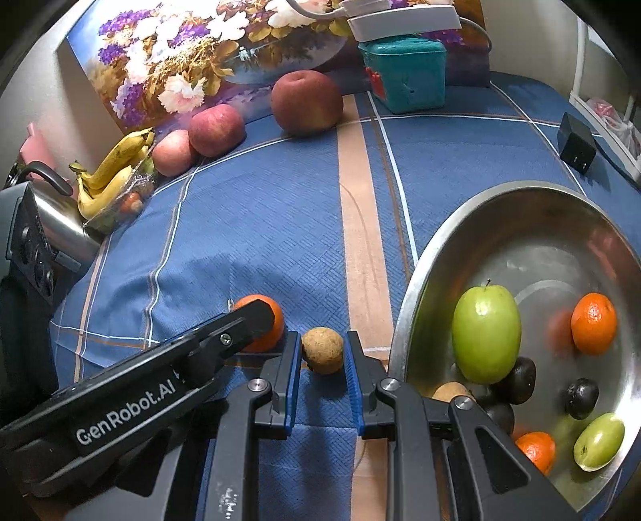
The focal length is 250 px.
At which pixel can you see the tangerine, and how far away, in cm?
(278, 326), 14.2 cm

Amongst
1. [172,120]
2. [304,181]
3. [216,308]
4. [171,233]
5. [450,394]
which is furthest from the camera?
[172,120]

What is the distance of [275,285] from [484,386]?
6.02 inches

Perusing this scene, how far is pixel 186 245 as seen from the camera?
0.224m

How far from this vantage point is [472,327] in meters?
0.098

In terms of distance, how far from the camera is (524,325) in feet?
0.370

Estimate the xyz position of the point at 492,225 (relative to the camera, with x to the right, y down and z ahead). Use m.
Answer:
(0.110, -0.032, 0.125)

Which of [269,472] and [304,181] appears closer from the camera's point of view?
[269,472]

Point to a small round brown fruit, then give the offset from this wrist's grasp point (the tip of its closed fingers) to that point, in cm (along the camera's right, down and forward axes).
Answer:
[322,350], offset (0.1, 0.0, -1.3)

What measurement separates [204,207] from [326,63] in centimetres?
23.9

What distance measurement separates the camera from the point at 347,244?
166 mm

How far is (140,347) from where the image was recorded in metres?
0.193

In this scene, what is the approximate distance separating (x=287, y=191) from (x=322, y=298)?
10.5 cm

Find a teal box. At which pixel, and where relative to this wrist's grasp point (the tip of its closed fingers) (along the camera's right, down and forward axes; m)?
(405, 72), offset (0.084, -0.239, 0.041)

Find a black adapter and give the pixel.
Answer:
[577, 148]

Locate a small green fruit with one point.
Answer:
[599, 441]

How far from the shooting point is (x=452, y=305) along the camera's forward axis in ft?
0.408

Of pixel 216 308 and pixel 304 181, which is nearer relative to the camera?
pixel 216 308

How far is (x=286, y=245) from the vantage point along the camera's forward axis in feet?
0.591

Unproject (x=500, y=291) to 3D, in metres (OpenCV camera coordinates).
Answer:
(0.091, 0.008, 0.099)

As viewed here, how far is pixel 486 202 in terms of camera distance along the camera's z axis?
118 millimetres

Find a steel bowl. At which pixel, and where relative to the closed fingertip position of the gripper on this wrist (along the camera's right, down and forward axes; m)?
(521, 224), offset (0.137, -0.072, -0.005)

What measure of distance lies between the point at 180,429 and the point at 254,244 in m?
0.155
